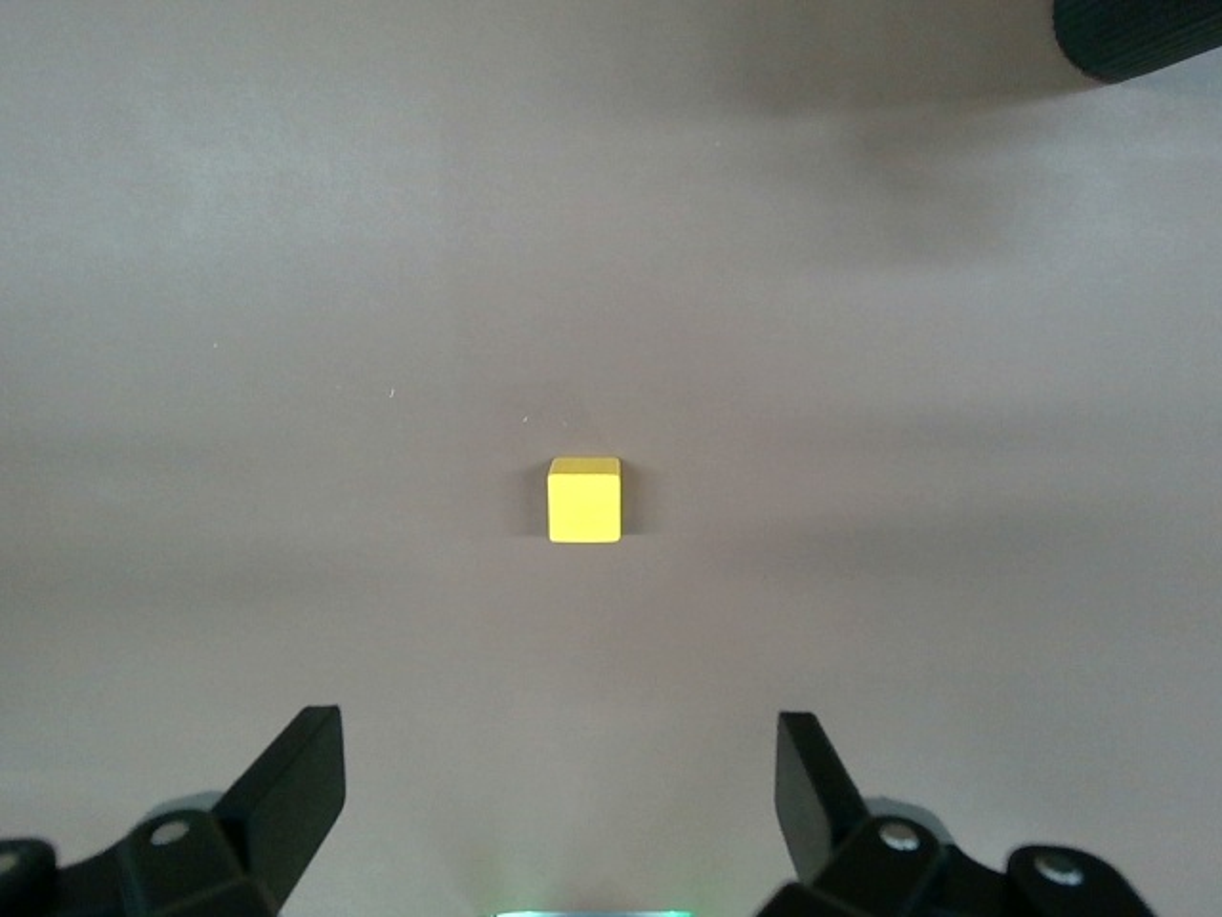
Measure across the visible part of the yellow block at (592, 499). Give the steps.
Actual size ≈ 4.8 cm
Opposite edges: (548, 499), (619, 499)
Size in pixels = 619 - 548 = 71 px
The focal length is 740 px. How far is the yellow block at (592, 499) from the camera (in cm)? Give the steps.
Depth = focal length * actual size / size in pixels = 740 * 4.8 / 71 = 50.0 cm
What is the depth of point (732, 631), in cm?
58.8
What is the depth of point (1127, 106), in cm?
48.9
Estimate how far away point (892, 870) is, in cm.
9.8
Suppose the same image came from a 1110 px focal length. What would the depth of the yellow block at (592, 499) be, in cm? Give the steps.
Depth = focal length * actual size / size in pixels = 1110 * 4.8 / 71 = 75.0 cm
